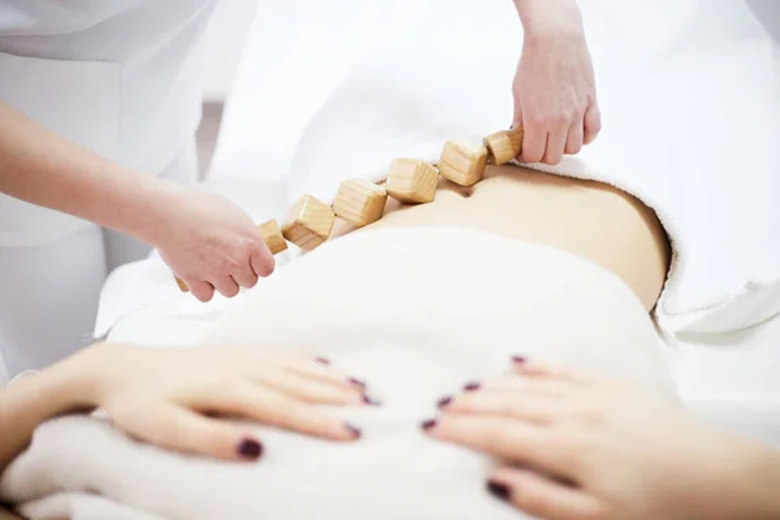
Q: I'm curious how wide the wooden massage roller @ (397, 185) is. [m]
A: approx. 0.04 metres
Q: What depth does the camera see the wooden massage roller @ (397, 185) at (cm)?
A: approx. 103 centimetres
